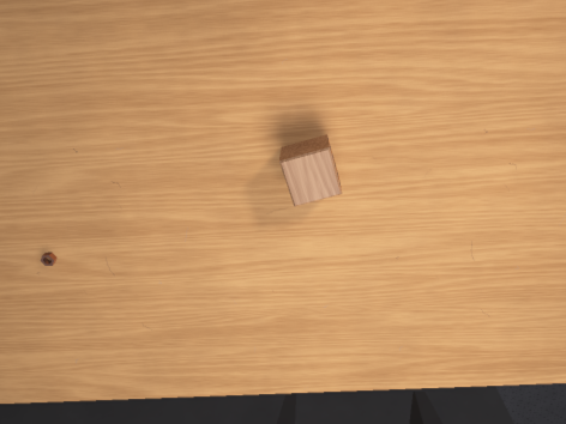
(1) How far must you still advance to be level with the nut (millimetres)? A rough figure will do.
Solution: 212
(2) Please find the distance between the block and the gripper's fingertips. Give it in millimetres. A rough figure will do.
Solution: 185
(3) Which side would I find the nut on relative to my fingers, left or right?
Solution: left
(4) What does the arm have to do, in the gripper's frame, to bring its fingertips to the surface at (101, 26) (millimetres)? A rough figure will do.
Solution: left 147; up 82; forward 221
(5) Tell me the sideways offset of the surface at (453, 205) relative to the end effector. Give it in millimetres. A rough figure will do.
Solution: right 98
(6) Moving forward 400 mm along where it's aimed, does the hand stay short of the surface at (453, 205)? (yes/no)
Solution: No
